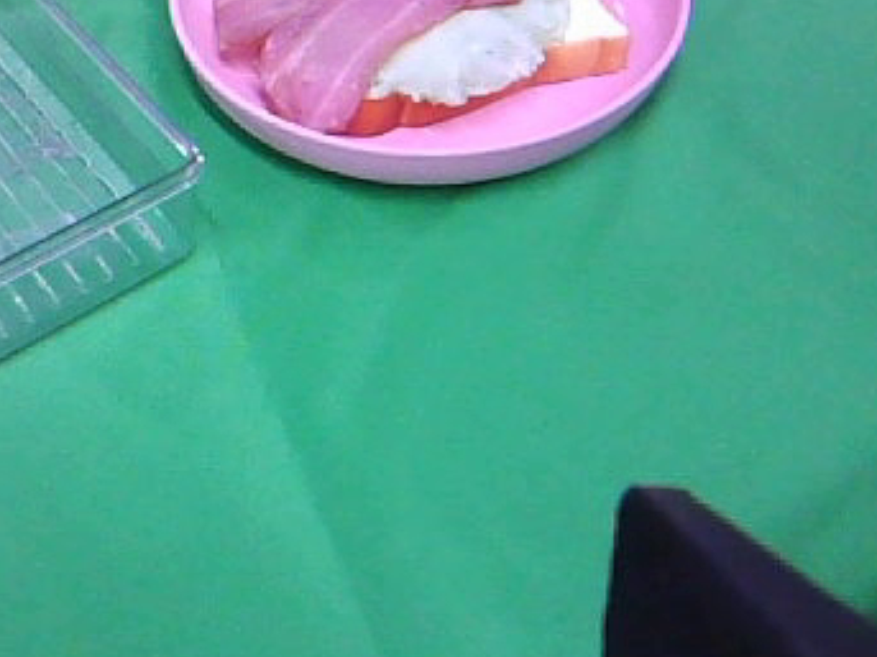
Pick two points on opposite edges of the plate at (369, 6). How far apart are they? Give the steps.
Real size ~ 20.8 cm
Edges: (170, 6), (689, 6)
Apparent size = 689 - 170 = 519 px
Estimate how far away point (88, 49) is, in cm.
47.3
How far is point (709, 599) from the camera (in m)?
0.10
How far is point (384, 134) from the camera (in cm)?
49.2
